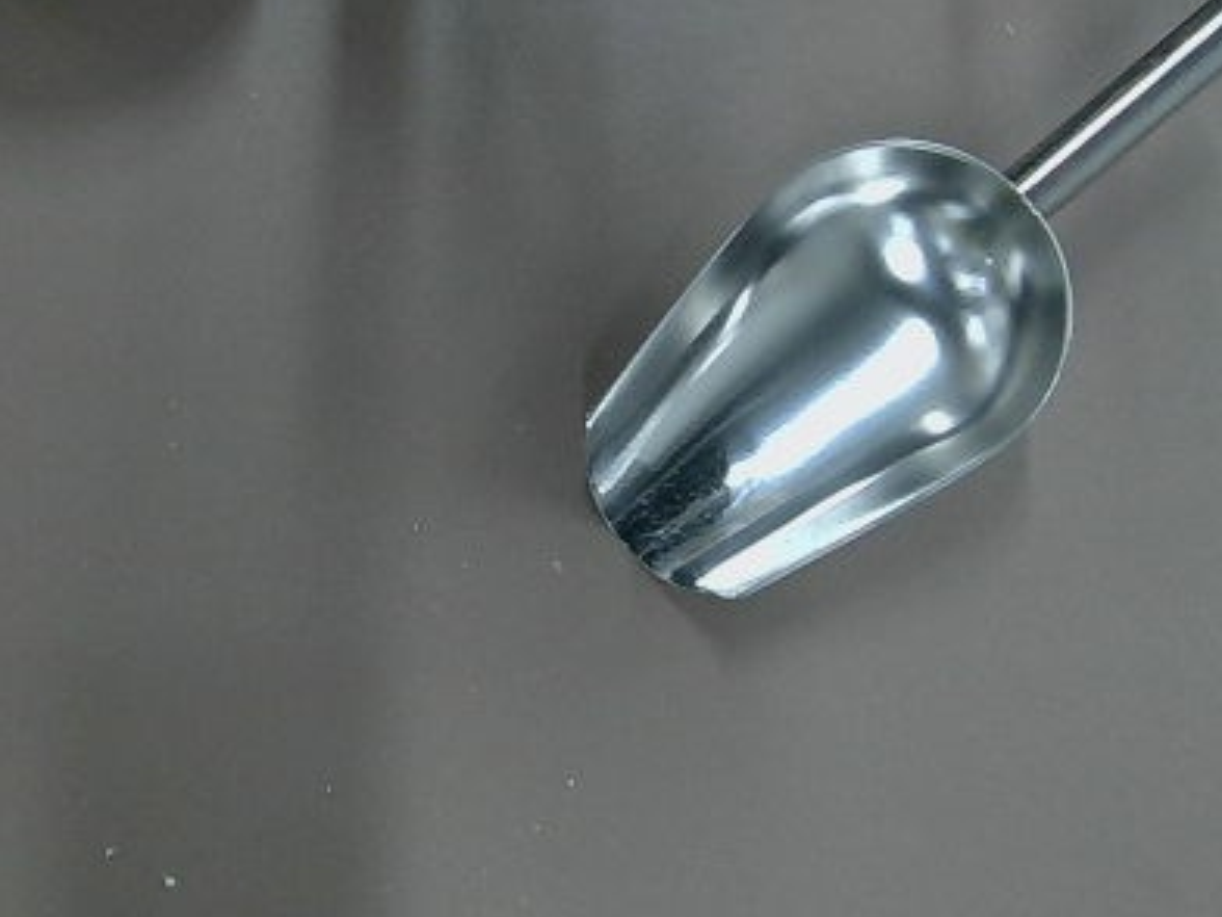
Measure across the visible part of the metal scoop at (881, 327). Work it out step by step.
Physical size ≈ 22.8 cm
Endpoints: (645, 564), (1202, 6)
Size in pixels = √((1202 − 645)² + (564 − 6)²) = 788 px
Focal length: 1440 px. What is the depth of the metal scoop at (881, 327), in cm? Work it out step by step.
Depth = focal length × physical size / size in pixels = 1440 × 22.8 / 788 = 41.7 cm
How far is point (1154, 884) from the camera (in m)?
0.417
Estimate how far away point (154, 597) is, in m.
0.428
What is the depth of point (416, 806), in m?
0.418
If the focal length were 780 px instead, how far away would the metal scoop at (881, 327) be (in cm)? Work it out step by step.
Depth = focal length × physical size / size in pixels = 780 × 22.8 / 788 = 22.6 cm
